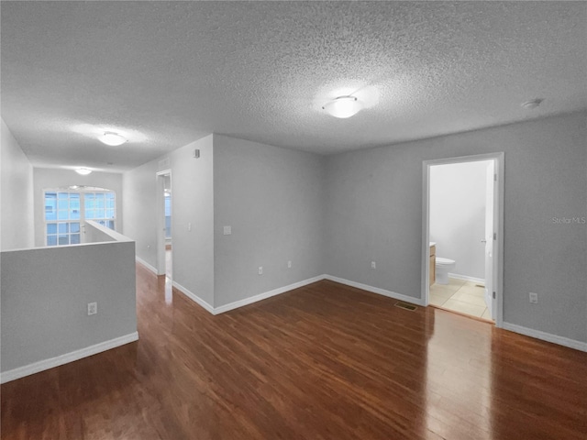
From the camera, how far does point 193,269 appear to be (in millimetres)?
3947

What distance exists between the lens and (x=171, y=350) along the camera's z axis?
2.61m

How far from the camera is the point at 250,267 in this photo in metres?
3.87

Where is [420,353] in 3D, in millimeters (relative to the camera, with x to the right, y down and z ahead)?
(1292, 1358, 2547)

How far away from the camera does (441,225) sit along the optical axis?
5.42 metres

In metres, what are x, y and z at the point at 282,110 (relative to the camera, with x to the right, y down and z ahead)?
(-0.11, -1.13, 2.59)

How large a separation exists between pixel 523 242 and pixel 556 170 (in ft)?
2.78

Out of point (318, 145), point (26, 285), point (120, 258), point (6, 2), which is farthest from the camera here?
point (318, 145)

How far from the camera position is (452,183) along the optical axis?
205 inches

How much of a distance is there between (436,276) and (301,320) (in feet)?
9.93

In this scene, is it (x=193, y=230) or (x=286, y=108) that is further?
(x=193, y=230)

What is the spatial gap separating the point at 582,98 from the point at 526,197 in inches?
41.3

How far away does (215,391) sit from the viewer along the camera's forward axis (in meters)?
2.02

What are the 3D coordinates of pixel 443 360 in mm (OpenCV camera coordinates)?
(1453, 1364, 2426)

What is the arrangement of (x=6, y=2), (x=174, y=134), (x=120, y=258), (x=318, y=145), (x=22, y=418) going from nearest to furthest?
1. (x=6, y=2)
2. (x=22, y=418)
3. (x=120, y=258)
4. (x=174, y=134)
5. (x=318, y=145)

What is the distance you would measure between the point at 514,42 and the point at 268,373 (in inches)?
117

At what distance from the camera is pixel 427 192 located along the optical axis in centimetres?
366

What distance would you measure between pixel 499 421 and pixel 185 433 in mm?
2134

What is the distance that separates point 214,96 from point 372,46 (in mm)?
1400

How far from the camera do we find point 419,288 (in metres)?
3.77

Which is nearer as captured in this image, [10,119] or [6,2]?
[6,2]

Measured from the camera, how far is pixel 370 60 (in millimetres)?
1675

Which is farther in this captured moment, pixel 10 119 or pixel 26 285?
pixel 10 119
